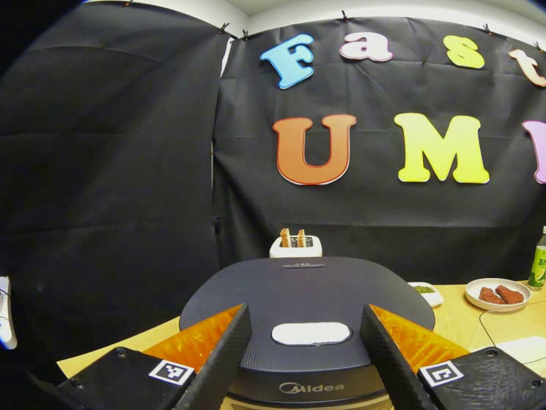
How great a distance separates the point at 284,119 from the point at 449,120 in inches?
24.65

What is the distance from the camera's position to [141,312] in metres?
0.674

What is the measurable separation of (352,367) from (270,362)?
0.047 meters

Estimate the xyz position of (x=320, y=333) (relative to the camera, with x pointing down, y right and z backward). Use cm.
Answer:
(9.5, 2.7, -12.8)

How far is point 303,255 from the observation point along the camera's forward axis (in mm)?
483

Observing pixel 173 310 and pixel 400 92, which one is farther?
pixel 173 310

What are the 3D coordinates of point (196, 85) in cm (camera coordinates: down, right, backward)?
(-58.0, -35.4, -84.7)

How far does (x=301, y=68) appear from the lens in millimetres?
834

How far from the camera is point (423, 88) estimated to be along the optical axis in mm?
639

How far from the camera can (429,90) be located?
2.063 ft

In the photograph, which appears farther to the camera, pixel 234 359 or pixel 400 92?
pixel 400 92

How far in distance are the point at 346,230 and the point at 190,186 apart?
60.6cm

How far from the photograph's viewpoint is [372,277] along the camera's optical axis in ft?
0.672

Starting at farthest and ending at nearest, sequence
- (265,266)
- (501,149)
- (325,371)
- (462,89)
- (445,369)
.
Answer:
(462,89), (501,149), (265,266), (325,371), (445,369)

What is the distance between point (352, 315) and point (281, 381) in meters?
0.078

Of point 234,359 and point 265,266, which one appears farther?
point 265,266

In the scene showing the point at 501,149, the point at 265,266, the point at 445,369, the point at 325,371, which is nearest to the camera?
the point at 445,369

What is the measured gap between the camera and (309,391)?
9.6 cm

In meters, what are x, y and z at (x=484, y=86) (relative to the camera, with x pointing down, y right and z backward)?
(-0.574, 0.781, -0.507)

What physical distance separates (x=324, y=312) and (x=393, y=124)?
78.8cm

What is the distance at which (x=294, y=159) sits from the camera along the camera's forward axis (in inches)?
32.93

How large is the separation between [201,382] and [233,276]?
17.1 cm

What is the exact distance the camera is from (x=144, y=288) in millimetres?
701
